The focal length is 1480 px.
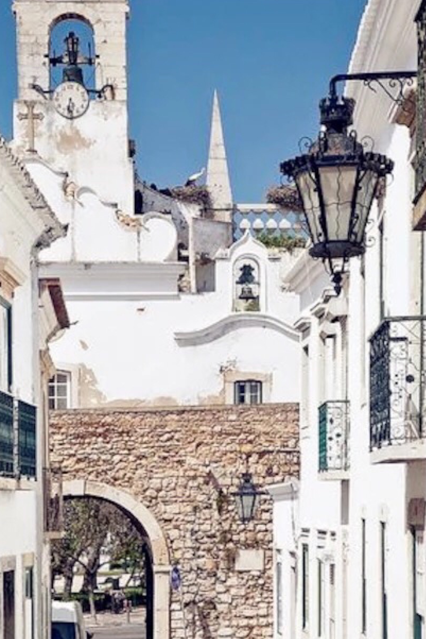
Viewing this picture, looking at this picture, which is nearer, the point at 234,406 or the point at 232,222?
the point at 234,406

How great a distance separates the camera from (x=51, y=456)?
25413 millimetres

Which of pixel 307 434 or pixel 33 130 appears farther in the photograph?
pixel 33 130

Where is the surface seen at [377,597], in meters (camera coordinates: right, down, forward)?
(1.44, 2.43, 12.87)

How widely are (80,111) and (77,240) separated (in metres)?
4.90

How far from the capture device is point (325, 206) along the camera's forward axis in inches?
301

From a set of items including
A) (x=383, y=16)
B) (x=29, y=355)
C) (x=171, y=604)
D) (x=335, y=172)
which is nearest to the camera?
(x=335, y=172)

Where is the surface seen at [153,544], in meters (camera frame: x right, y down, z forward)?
(-1.03, 3.87, 25.40)

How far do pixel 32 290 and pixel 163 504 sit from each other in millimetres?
11043

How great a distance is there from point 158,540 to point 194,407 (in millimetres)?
2381

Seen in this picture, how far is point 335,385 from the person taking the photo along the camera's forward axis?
1698 centimetres

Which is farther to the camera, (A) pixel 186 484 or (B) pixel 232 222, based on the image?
(B) pixel 232 222

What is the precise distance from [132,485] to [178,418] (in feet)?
4.60

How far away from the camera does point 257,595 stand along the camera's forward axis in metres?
25.3

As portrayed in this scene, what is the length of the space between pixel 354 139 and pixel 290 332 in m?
23.5

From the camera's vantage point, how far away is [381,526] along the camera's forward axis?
12.8 metres

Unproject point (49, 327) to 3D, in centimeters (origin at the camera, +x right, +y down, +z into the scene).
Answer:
(-194, 9, 1747)

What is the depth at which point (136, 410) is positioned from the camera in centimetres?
2549

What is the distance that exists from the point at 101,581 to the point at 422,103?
46.5 m

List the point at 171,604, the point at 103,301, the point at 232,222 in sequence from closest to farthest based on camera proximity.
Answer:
the point at 171,604
the point at 103,301
the point at 232,222

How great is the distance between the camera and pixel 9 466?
1209 cm

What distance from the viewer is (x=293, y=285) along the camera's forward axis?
21.5 meters

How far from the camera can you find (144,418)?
25504 mm
